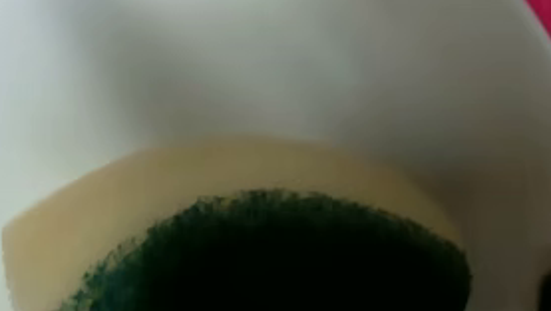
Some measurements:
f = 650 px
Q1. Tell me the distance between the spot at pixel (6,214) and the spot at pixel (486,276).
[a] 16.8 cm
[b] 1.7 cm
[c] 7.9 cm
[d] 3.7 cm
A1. [c]

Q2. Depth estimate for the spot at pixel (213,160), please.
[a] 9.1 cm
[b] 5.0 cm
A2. [a]

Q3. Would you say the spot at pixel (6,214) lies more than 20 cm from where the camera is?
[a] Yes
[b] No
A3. [b]

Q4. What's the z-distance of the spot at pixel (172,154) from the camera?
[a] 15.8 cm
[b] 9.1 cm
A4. [b]

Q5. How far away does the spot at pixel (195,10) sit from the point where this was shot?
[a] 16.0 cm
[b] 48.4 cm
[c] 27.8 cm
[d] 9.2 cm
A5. [d]

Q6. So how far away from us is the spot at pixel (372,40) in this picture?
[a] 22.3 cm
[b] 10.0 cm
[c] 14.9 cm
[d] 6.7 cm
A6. [b]

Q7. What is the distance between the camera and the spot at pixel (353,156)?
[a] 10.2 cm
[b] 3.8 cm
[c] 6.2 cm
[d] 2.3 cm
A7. [a]

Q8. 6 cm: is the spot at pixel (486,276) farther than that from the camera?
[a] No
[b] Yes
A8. [b]

